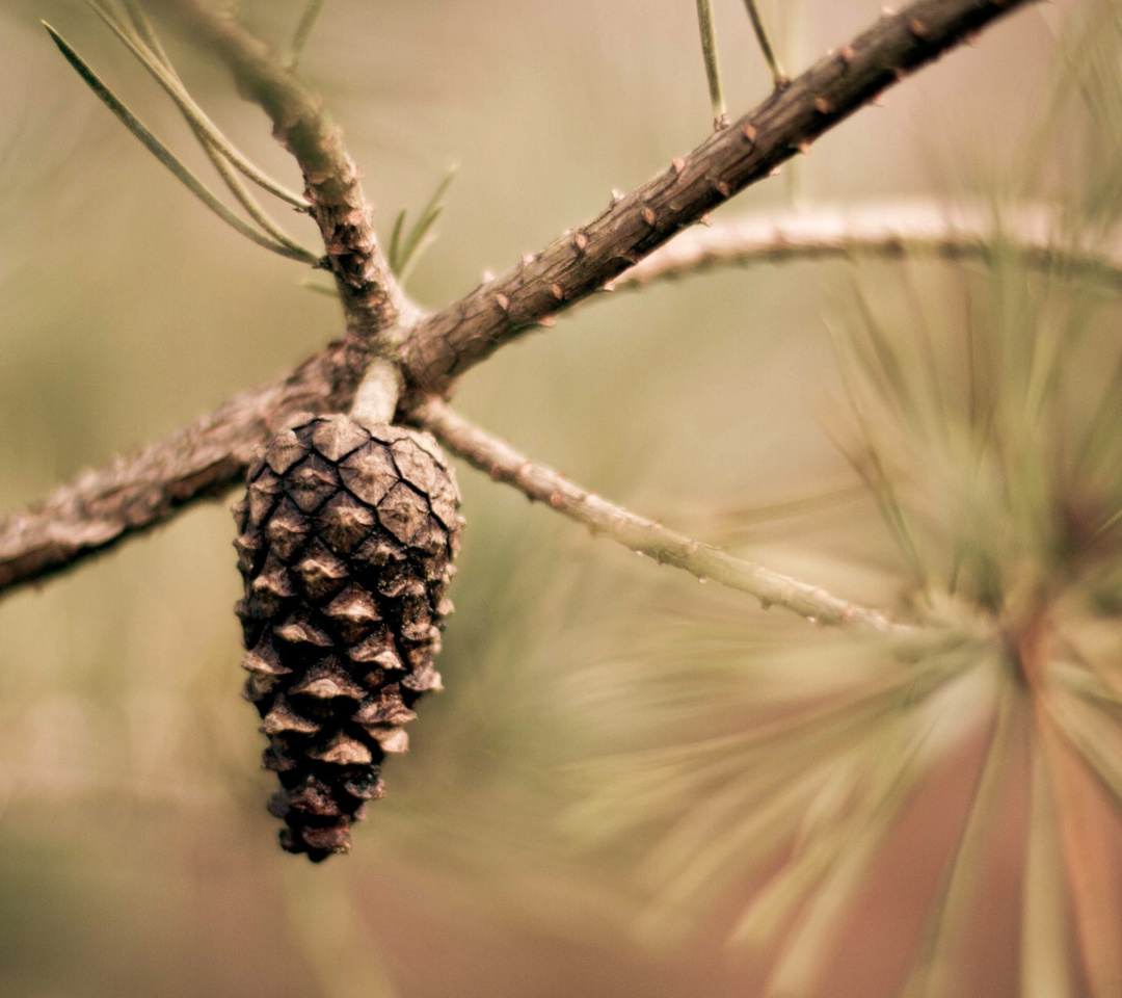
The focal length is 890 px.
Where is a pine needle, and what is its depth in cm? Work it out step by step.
Location: (168, 154)
Edge pixels: (43, 24), (314, 262)
Size in the image = sqrt((314 - 43)^2 + (262 - 24)^2) = 361 px
Actual size: about 3.8 cm
Depth = focal length * actual size / size in the image = 890 * 3.8 / 361 = 9.4 cm
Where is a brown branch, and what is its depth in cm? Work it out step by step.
Location: (639, 525)
Edge pixels: (409, 415), (911, 630)
Size in the image = sqrt((911 - 409)^2 + (630 - 415)^2) = 546 px
Actual size: about 6.1 cm
Depth = focal length * actual size / size in the image = 890 * 6.1 / 546 = 9.9 cm
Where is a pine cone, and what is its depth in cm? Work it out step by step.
Location: (341, 609)
Edge pixels: (318, 859), (358, 424)
Size in the image = sqrt((358 - 318)^2 + (859 - 424)^2) = 437 px
Actual size: about 4.8 cm
Depth = focal length * actual size / size in the image = 890 * 4.8 / 437 = 9.8 cm
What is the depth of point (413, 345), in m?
0.109
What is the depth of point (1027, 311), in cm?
13.5
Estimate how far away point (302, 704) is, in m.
0.098
